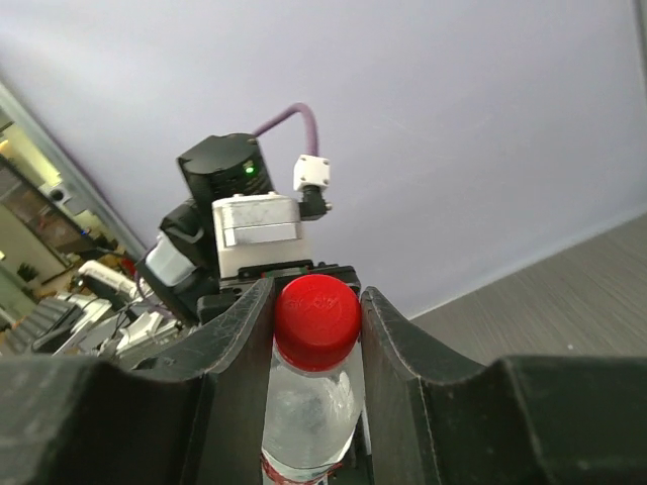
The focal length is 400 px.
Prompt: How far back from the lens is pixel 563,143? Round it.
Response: approximately 76 cm

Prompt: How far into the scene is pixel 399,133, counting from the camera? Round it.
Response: approximately 74 cm

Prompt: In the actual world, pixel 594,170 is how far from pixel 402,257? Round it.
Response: approximately 42 cm

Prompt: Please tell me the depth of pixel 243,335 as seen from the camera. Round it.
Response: approximately 9 cm

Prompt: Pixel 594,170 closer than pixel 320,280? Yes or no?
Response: no

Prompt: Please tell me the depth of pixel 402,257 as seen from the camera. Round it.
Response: approximately 86 cm

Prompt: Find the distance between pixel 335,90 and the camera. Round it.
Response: approximately 70 cm

